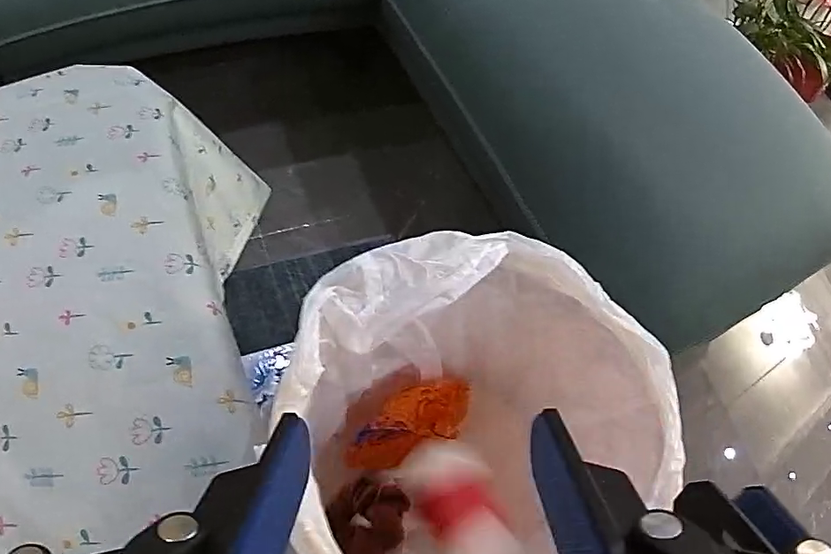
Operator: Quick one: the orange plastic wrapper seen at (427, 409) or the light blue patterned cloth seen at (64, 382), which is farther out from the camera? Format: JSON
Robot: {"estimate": "orange plastic wrapper"}
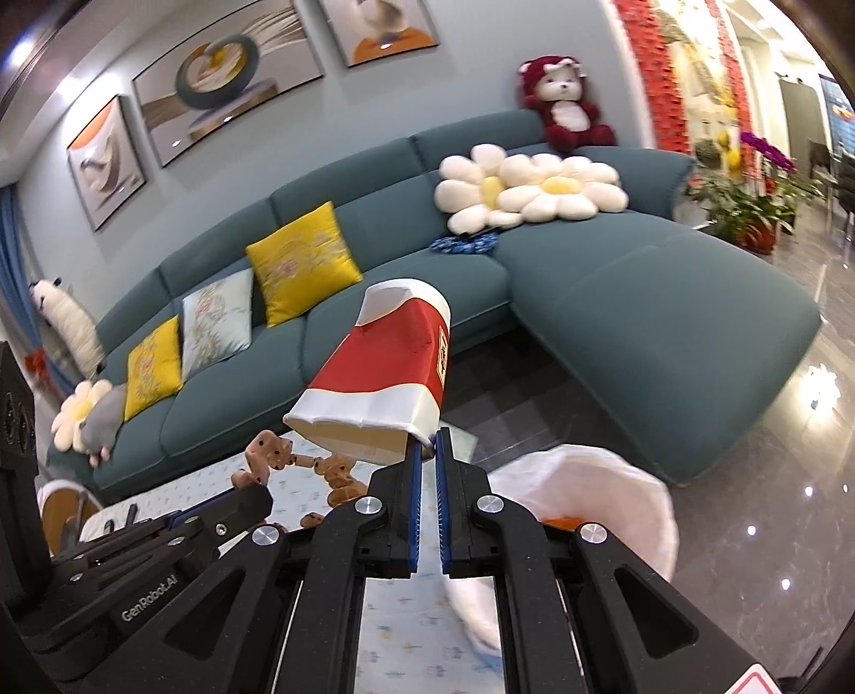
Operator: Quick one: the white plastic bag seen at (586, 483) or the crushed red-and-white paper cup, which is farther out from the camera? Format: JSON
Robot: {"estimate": "white plastic bag"}
